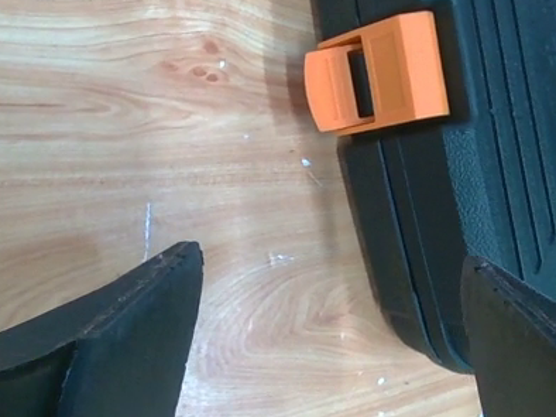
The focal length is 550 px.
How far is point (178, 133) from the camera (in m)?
0.196
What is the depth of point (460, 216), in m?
0.191
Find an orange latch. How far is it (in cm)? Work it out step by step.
Location: (400, 45)
Edges: (306, 88), (441, 61)
Apparent size = √((441 − 306)² + (88 − 61)²) = 138 px
Actual size ≈ 5.1 cm
Depth = focal length × actual size / apparent size = 550 × 5.1 / 138 = 20.3 cm
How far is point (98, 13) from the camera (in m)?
0.182
